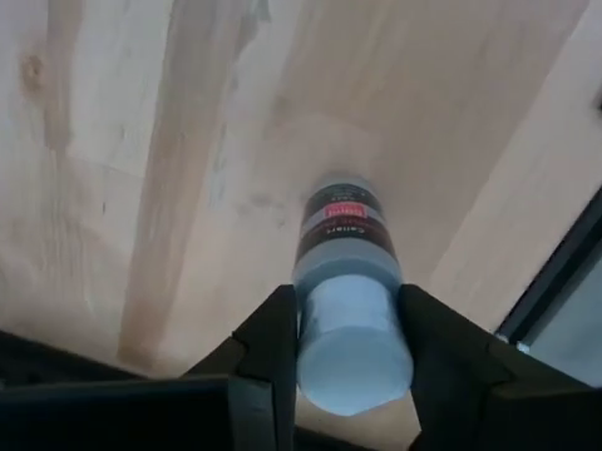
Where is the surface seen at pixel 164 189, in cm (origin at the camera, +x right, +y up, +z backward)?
(-6.4, 1.7, -19.3)

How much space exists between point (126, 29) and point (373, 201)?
0.388 feet

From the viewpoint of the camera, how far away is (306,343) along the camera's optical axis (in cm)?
8.7

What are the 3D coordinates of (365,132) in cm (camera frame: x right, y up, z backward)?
(2.7, 3.9, -17.0)

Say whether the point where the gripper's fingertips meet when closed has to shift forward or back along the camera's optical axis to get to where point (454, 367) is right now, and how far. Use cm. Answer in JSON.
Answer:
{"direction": "back", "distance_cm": 3.6}

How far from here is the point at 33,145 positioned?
19.0 cm

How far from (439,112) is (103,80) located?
14.0 centimetres

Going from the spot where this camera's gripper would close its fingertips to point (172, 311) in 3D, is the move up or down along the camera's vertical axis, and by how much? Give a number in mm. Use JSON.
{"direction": "down", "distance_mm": 28}

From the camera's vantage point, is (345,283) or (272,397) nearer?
(272,397)

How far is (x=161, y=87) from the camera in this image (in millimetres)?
171

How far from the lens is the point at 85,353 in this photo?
25.5cm

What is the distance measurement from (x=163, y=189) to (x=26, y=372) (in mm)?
147

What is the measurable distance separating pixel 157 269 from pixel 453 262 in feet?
0.496

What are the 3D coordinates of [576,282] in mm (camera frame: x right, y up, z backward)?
(133, -28, -191)

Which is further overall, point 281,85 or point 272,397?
point 281,85

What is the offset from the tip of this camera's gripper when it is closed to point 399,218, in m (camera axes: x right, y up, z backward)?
(0.032, 0.023, -0.077)

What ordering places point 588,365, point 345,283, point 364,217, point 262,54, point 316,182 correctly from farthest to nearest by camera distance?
point 588,365
point 316,182
point 262,54
point 364,217
point 345,283

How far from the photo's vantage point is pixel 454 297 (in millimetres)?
203

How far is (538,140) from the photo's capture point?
162 millimetres

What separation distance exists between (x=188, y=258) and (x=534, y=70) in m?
0.175

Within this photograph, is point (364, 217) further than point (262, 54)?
No

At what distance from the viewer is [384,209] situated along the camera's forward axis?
0.606 ft

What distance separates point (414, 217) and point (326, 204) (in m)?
0.059

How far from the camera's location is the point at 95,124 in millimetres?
182

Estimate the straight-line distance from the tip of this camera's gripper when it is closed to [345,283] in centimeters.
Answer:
1.2

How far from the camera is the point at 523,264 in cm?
19.0

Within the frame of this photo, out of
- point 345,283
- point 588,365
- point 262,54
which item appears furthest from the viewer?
point 588,365
